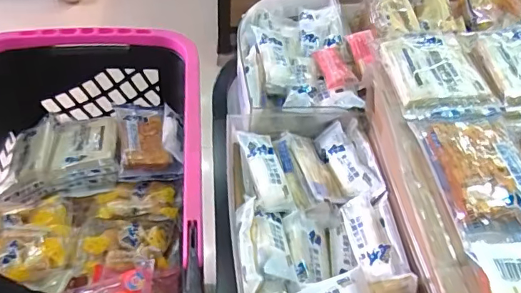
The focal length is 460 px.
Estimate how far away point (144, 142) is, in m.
0.772
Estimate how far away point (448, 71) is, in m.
0.515
